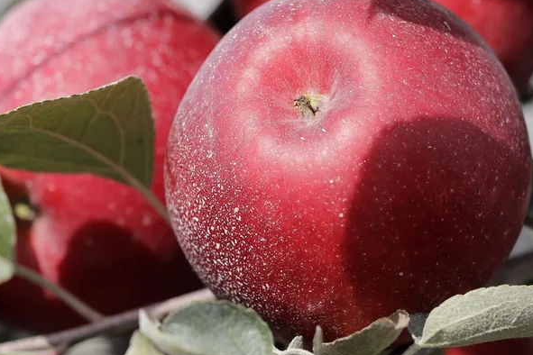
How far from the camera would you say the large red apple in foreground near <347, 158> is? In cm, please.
~29.1 cm
